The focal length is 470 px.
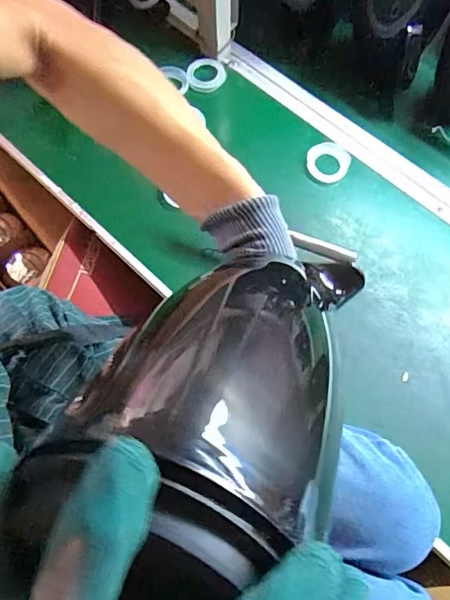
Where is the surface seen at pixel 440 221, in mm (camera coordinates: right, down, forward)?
(290, -106, 630)

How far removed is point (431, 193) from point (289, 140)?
0.681ft

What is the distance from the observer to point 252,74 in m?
0.723

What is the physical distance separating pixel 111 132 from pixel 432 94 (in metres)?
0.568

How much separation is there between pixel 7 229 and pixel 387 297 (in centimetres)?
72.6

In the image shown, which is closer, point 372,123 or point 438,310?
point 438,310

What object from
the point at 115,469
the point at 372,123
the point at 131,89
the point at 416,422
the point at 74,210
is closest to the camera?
the point at 115,469

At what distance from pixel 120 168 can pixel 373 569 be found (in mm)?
555

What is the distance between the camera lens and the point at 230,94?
27.38 inches

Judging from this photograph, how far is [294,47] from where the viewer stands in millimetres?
871

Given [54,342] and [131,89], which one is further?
[54,342]

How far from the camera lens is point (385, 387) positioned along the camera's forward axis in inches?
21.64

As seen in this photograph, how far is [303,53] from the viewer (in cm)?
85.3

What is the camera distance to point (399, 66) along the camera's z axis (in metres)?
0.683

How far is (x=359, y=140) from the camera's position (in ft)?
2.204

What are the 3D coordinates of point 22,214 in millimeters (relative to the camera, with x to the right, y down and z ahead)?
(-394, -167, 911)

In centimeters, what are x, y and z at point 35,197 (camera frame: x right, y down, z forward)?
(-36.1, -19.5, 89.0)

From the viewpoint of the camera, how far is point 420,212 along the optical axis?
0.629 m

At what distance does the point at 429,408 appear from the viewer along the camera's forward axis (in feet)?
1.779

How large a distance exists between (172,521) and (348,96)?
2.716ft

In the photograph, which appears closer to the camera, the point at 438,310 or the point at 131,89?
the point at 131,89

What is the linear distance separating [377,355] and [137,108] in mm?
399

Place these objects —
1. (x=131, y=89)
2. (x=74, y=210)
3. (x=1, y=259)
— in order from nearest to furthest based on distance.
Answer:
(x=131, y=89) → (x=74, y=210) → (x=1, y=259)
